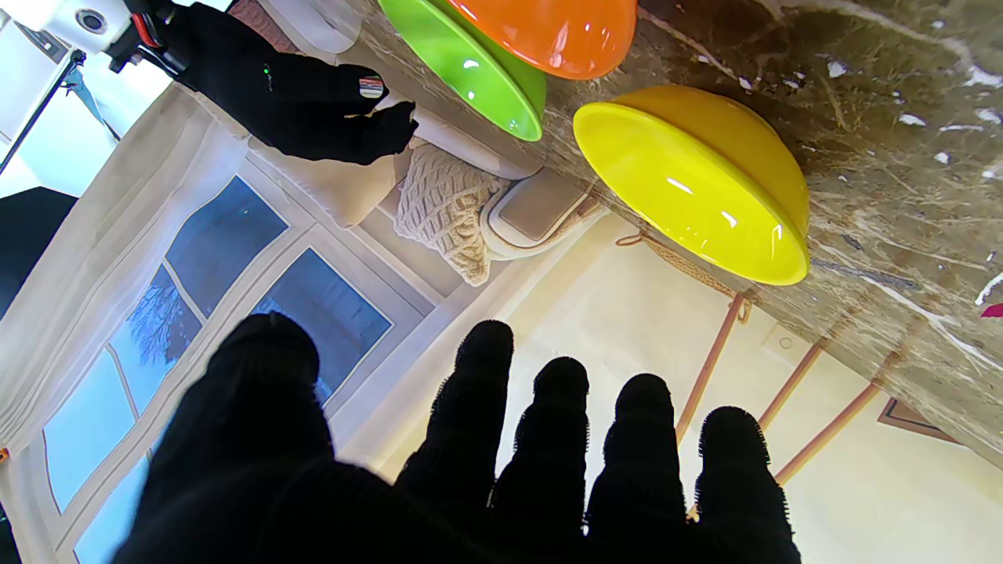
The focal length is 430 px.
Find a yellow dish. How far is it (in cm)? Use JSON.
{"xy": [667, 159], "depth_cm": 26.5}
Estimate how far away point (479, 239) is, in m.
0.63
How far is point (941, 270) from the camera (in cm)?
21.4
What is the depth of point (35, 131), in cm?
181.5
